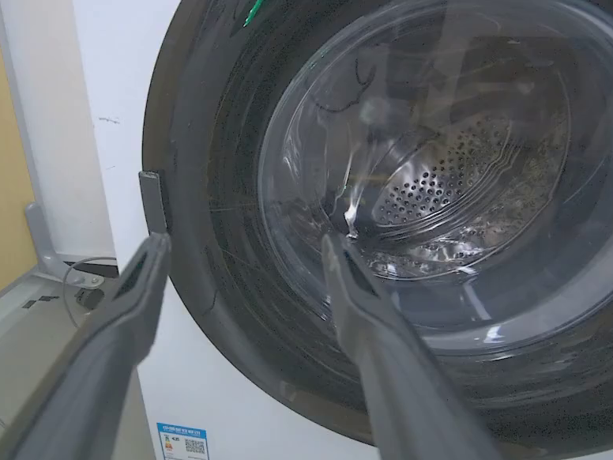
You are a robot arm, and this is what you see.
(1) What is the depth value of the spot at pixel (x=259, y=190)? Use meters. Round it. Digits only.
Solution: 0.36
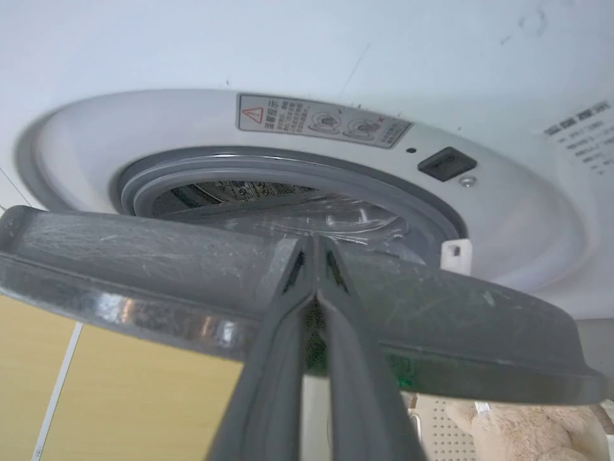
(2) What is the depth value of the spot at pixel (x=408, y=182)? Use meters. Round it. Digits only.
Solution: 0.20
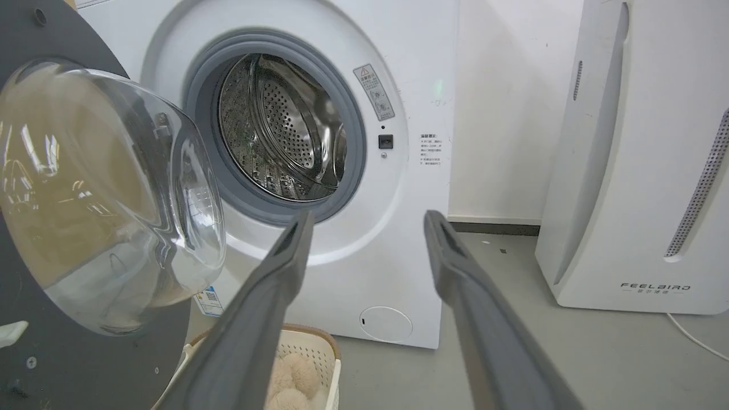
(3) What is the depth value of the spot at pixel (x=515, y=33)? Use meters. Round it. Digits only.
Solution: 0.73
